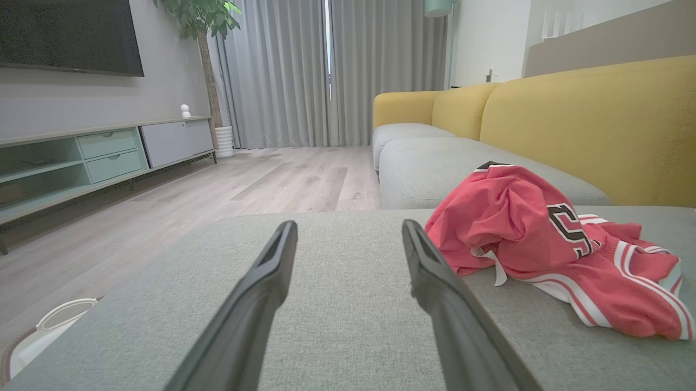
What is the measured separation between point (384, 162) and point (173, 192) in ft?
5.162

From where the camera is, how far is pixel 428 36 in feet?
10.701

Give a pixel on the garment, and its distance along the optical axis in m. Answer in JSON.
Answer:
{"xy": [548, 244], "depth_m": 0.232}

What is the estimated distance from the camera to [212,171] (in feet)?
8.166

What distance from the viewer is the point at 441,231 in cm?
28.5

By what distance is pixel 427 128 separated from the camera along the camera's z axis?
2049 millimetres

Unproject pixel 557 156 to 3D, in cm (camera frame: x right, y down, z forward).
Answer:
(74.3, -17.9, 92.1)

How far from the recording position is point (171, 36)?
8.555ft

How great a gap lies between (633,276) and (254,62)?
407.4 cm

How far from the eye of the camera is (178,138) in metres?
2.267

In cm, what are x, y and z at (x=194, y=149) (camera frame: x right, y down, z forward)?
(-143.5, -53.7, 247.7)

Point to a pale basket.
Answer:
(48, 326)

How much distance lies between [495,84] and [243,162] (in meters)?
2.429

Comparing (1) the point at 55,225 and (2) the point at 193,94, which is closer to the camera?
(1) the point at 55,225

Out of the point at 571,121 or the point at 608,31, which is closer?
the point at 571,121

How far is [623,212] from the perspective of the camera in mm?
449

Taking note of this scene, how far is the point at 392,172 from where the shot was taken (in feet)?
3.318

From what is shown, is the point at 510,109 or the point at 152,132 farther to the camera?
the point at 152,132

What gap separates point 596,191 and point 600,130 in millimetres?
217
